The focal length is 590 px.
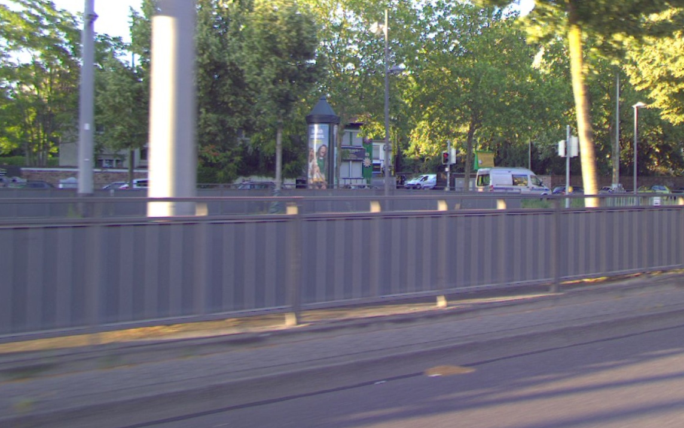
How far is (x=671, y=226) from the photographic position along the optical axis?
6.90m

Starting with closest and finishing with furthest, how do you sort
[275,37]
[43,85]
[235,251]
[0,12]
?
1. [235,251]
2. [275,37]
3. [0,12]
4. [43,85]

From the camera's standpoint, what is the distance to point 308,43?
1651cm

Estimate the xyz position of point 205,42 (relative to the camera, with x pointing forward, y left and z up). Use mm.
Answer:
(24496, 5648, 6882)

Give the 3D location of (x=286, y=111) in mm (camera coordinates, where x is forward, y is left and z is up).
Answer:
(16967, 1574, 2864)

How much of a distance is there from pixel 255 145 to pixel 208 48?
76.8ft

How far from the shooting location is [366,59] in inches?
1213

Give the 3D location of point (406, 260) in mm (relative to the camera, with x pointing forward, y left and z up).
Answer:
(5161, -574, -384)

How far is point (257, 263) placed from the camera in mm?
4628

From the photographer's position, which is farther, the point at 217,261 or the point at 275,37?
the point at 275,37

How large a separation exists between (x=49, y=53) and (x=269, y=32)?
28.5 meters

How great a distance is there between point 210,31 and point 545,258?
22824 mm

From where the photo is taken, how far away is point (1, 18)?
40718 mm

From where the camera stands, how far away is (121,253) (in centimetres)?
411

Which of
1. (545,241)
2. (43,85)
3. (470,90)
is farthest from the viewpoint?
(43,85)

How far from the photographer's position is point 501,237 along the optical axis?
5.68 m

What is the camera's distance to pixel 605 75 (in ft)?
147

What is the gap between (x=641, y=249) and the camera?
663 cm

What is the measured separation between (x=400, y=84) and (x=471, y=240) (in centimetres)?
3094

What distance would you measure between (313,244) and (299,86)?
42.7 ft

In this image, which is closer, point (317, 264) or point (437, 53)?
point (317, 264)

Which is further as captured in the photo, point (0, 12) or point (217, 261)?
point (0, 12)

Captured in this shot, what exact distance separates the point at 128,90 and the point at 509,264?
895 inches
